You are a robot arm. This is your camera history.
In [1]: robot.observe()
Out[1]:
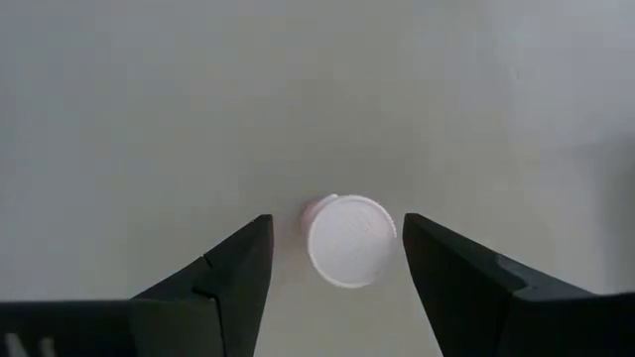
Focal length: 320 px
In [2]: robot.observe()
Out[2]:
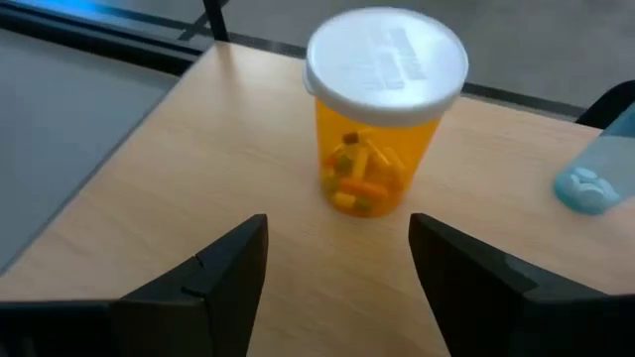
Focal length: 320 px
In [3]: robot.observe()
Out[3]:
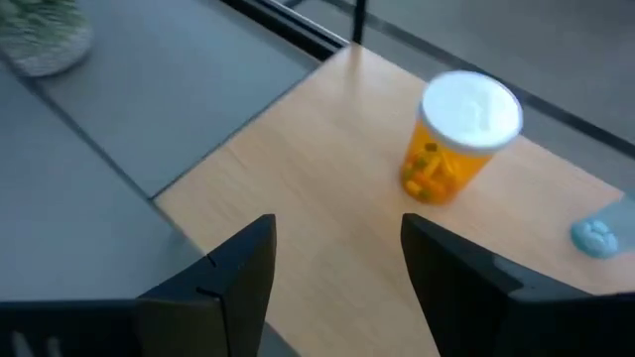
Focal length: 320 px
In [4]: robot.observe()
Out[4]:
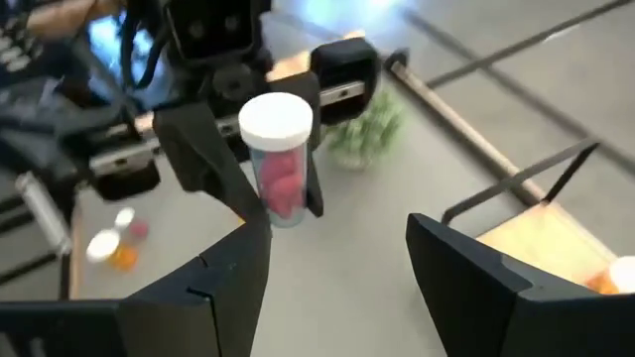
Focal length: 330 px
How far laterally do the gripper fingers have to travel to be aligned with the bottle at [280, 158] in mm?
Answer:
Best guess: 22 mm to the left.
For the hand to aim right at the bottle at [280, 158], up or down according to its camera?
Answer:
It's up.
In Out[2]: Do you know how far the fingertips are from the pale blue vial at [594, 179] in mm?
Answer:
103 mm, roughly.
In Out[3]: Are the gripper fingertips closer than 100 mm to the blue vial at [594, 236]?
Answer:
Nope.
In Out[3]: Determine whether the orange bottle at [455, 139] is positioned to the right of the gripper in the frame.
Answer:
Yep.
